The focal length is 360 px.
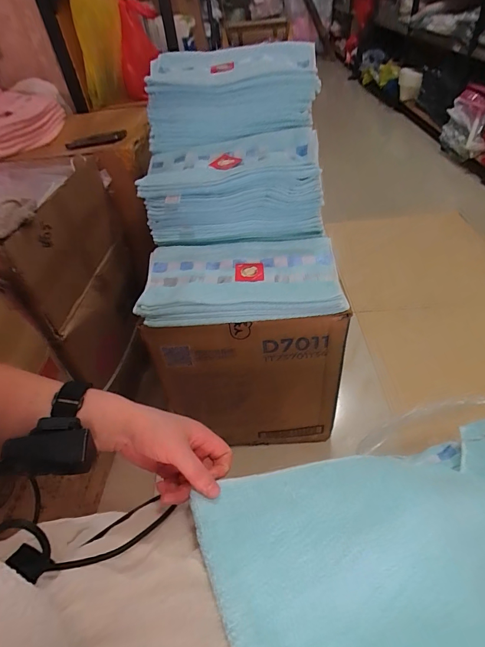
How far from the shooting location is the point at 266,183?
642 millimetres

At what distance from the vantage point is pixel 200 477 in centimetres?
34.1

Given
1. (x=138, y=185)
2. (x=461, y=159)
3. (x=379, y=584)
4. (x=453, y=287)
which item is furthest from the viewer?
(x=461, y=159)

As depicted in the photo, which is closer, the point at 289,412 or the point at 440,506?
the point at 440,506

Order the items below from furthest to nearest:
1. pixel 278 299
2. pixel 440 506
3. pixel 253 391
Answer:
pixel 253 391 > pixel 278 299 > pixel 440 506

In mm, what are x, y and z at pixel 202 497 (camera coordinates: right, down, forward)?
(-38, 164, 337)

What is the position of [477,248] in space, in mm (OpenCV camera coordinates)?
(877, -281, 1335)

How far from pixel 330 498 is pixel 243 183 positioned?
52.5 centimetres

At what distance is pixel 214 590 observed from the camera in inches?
10.85

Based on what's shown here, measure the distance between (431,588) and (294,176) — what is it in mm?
590

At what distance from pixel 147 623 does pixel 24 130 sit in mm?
1137

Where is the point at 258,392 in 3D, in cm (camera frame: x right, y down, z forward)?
(3.2, 14.3, 73.7)

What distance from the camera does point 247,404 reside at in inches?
30.26

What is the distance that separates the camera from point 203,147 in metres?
0.765

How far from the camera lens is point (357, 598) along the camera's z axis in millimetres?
286

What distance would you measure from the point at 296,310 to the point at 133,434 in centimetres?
33.2

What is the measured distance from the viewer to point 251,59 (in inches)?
28.30

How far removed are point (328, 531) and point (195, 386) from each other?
468 millimetres

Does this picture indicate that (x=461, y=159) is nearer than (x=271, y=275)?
No

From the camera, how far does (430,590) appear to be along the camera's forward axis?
0.964ft

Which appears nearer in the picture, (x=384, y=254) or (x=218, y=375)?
(x=218, y=375)

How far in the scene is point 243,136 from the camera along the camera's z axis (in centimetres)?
75.6

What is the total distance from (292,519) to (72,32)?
160.8cm
